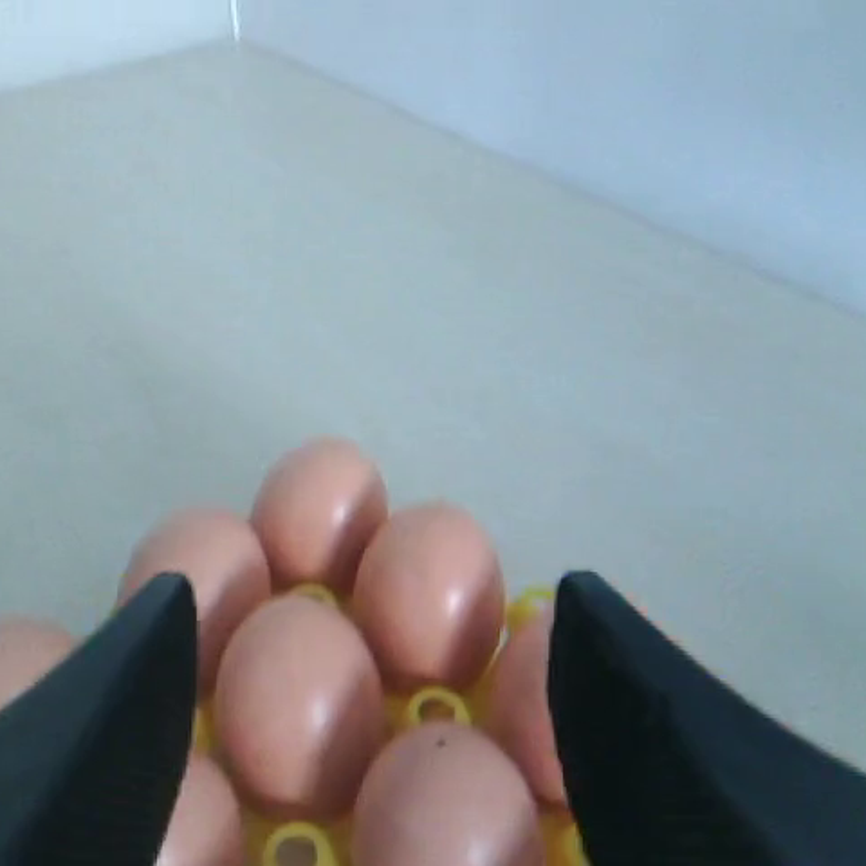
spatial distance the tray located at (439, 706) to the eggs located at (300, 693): 1.6 inches
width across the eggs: 1.6 inches
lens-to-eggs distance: 8.1 inches
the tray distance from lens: 8.9 inches
